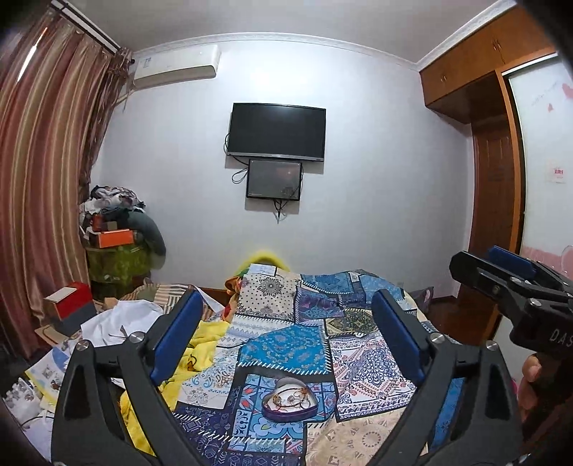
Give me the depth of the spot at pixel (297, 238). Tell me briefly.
Roughly 1.71 m from the viewpoint.
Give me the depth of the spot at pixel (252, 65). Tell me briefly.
Roughly 1.49 m from the viewpoint.
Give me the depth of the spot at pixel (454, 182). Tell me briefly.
Roughly 1.73 m from the viewpoint.
